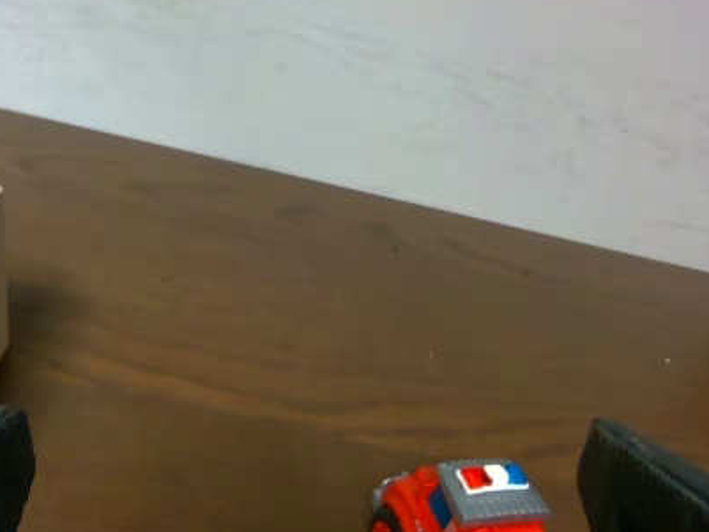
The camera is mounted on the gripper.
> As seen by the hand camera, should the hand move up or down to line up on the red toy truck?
down
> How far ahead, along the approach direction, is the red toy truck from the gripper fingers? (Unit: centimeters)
8.6
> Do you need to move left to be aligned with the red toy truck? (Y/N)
N
